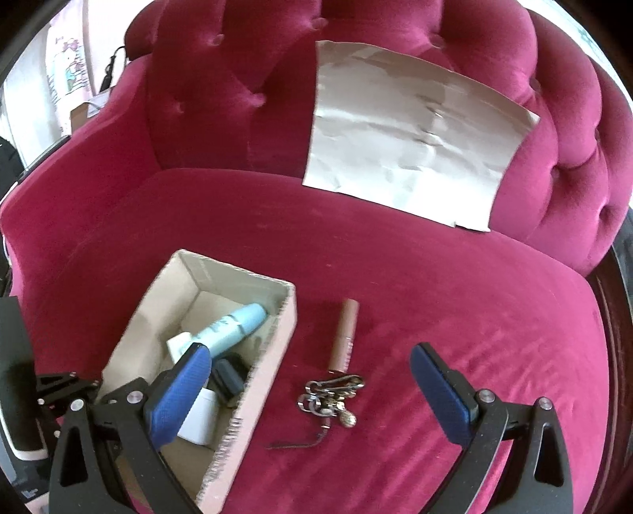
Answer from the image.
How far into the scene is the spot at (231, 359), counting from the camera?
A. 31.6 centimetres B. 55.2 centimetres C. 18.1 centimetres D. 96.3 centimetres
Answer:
C.
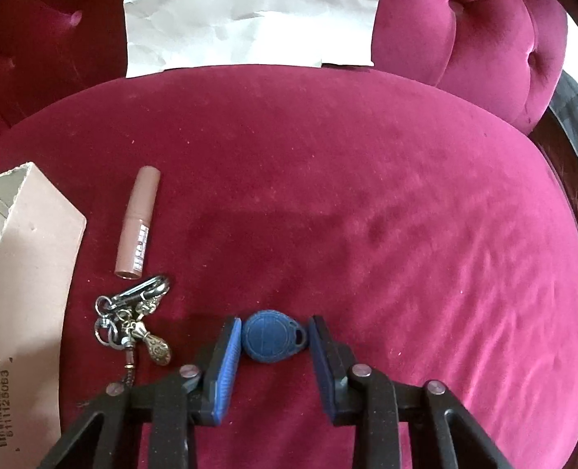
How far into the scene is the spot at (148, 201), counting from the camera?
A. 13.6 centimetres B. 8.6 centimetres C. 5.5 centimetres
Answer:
A.
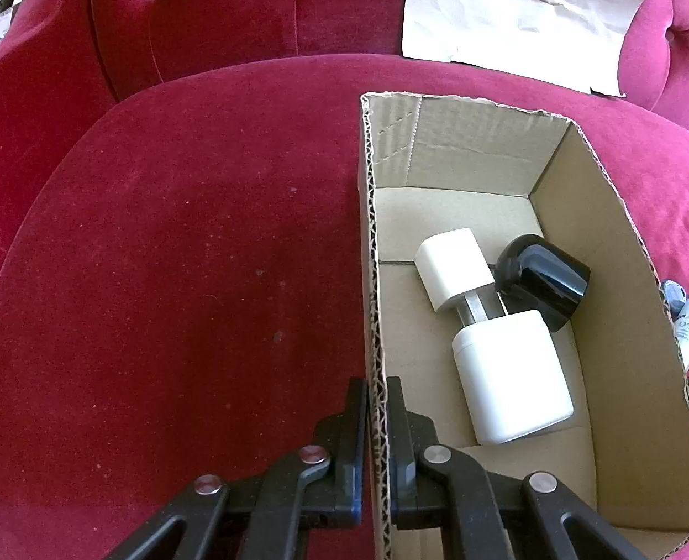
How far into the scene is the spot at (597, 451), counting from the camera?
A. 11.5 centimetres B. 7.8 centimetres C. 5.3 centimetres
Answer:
A.
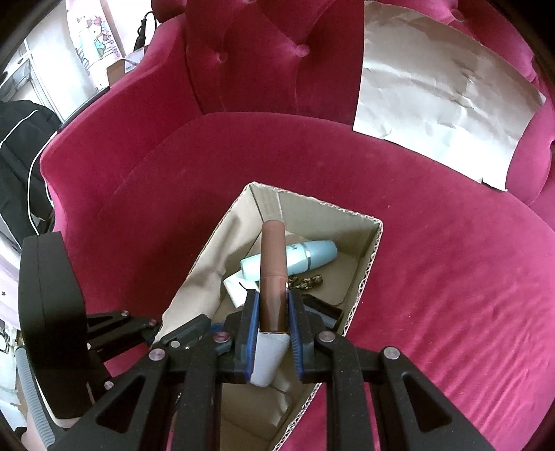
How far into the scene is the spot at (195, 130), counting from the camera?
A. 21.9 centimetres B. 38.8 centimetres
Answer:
B.
